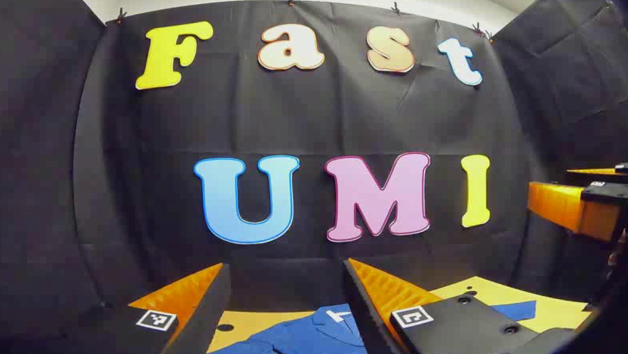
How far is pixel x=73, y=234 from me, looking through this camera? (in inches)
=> Approximately 22.4 inches.
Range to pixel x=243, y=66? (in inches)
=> Somewhere near 29.6 inches.
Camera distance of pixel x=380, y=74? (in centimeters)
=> It's roughly 81.9 centimeters from the lens.
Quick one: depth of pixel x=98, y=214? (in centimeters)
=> Around 64.8 centimeters.
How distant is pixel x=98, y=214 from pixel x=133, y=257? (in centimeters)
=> Roughly 21.6 centimeters in a straight line.
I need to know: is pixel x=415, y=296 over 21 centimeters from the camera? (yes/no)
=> no
